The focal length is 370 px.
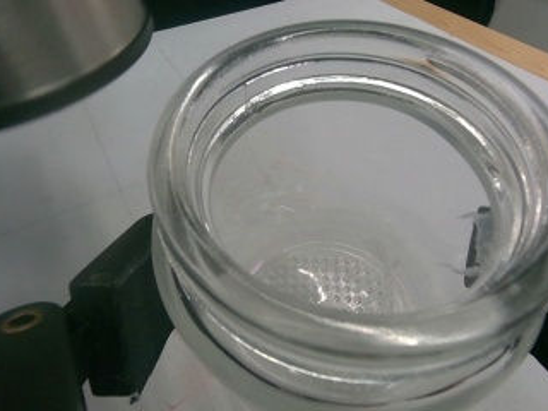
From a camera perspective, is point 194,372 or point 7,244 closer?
point 194,372

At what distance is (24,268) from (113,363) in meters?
0.205

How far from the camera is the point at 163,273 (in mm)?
78

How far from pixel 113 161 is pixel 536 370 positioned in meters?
0.303

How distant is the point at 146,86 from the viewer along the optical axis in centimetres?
36.8

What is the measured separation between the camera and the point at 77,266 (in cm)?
23.3

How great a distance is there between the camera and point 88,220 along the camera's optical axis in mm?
257

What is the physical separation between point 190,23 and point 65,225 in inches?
12.84

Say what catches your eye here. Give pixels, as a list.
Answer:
- lid (33, 47)

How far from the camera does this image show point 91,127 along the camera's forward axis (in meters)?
0.327

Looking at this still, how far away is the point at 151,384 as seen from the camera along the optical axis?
0.600ft

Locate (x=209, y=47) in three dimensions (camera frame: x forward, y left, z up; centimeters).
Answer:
(41.8, 7.0, 17.6)

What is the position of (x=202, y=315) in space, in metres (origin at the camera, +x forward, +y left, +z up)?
(0.072, 0.013, -0.021)

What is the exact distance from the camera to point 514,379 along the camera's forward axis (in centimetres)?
16.9

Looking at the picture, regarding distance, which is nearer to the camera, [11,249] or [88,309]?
[88,309]

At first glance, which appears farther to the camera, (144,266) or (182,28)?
(182,28)

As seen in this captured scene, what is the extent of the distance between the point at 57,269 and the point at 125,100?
0.182 m

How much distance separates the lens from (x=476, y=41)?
1.417 ft
